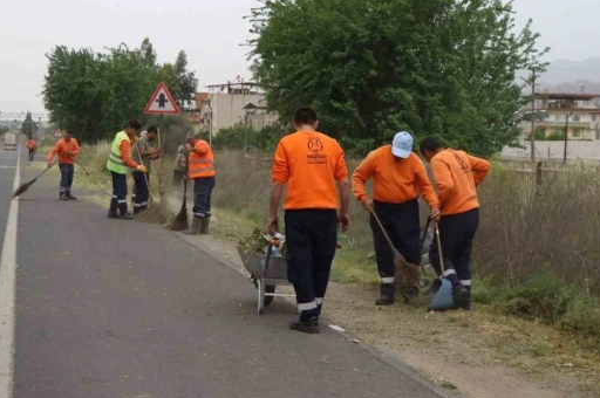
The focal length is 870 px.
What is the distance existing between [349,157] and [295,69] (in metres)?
2.50

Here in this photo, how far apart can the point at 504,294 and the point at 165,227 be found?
8.04 metres

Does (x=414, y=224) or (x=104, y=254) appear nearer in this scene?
(x=414, y=224)

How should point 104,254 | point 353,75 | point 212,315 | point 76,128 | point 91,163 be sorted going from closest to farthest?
point 212,315
point 104,254
point 353,75
point 91,163
point 76,128

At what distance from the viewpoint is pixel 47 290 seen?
8.74 metres

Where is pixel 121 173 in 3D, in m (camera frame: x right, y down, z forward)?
(-3.40, -0.48, 16.56)

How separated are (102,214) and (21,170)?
22.8 m

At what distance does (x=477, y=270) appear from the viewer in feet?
33.7

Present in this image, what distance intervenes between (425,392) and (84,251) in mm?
7266

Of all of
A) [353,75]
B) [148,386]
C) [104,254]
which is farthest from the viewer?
[353,75]

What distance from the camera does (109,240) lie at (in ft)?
43.7

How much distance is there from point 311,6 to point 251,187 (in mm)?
4482

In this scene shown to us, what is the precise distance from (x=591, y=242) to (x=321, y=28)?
12222 millimetres

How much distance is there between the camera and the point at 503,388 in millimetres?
6033

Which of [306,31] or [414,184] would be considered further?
[306,31]

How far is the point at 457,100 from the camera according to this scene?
2044cm

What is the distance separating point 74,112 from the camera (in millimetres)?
45690

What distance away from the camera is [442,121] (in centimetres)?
2012

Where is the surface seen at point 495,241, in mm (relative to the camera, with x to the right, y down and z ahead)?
(2287, 502, 10330)

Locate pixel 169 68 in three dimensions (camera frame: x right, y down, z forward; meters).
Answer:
(-11.51, -11.51, 76.77)

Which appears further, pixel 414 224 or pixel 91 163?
pixel 91 163

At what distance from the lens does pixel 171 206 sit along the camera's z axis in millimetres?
17942

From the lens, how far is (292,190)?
757cm
